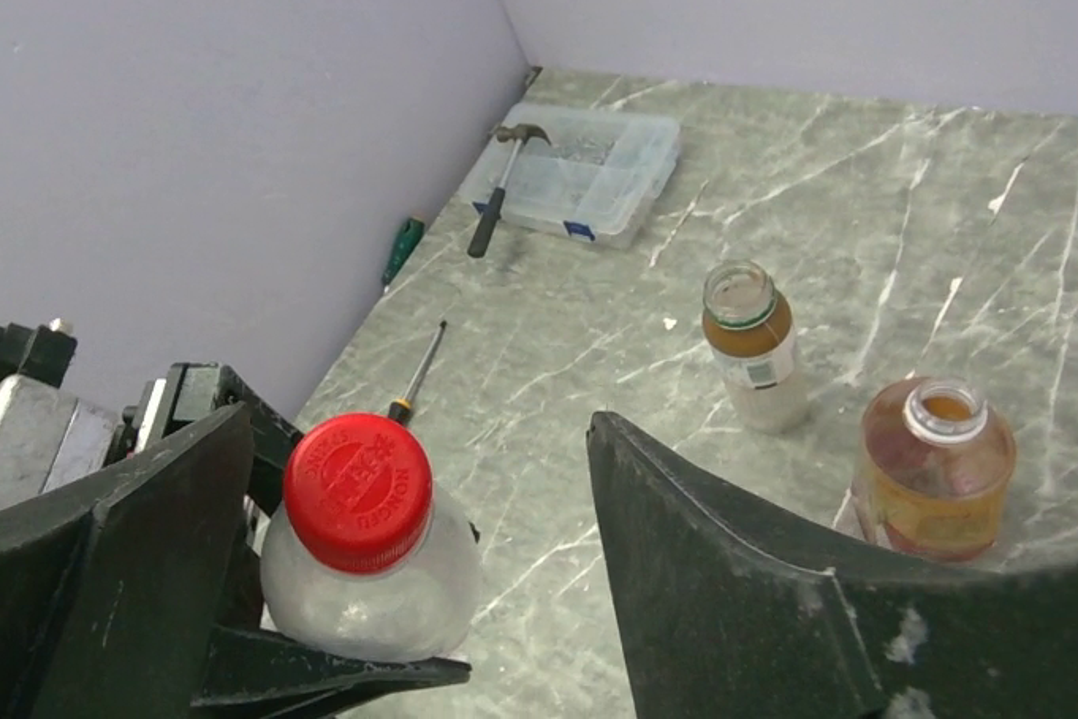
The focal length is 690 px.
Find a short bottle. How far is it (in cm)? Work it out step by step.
Position in the image: (747, 357)
Endpoints: (716, 361), (795, 329)
Span in the image = sqrt((795 - 716)^2 + (361 - 329)^2) = 85 px
Physical span ≈ 5.0 cm
Distance = focal length * physical span / span in the image = 690 * 5.0 / 85 = 40.6 cm
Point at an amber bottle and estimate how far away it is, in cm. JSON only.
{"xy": [931, 474], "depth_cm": 32.8}
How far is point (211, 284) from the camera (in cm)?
67.8
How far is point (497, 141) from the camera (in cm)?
74.8
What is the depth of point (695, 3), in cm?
65.0
